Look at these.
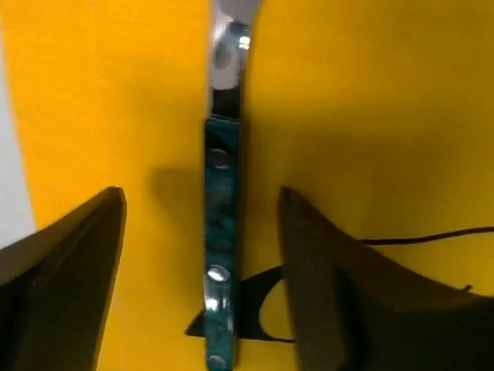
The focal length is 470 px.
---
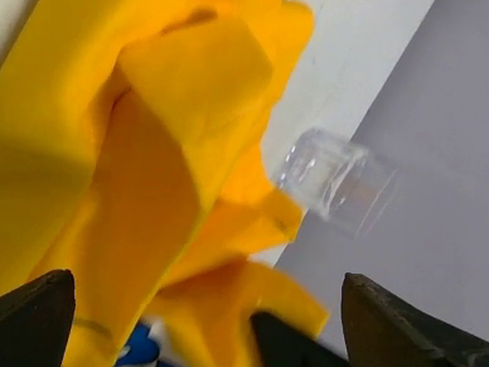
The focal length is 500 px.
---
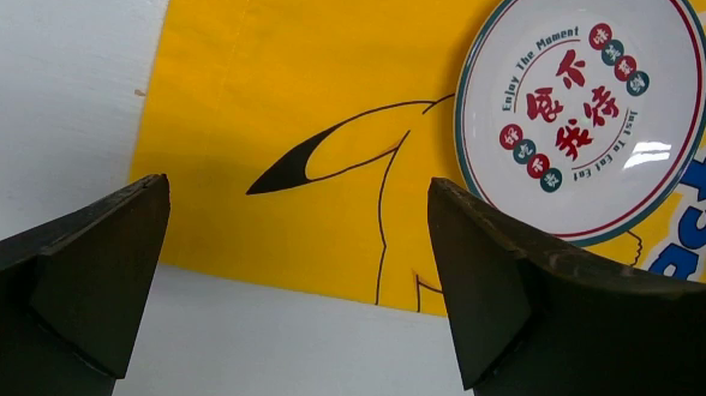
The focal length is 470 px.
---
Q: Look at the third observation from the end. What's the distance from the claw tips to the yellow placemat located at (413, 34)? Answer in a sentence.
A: Measured at the fingertips, my distance to the yellow placemat located at (413, 34) is 78 millimetres.
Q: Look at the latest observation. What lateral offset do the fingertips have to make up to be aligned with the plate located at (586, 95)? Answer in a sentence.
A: Measured left/right from the fingertips, the plate located at (586, 95) sits 200 millimetres right.
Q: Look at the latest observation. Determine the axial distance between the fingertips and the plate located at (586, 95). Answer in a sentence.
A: The plate located at (586, 95) lies ahead of the gripper tips, along the gripper axis, by 154 millimetres.
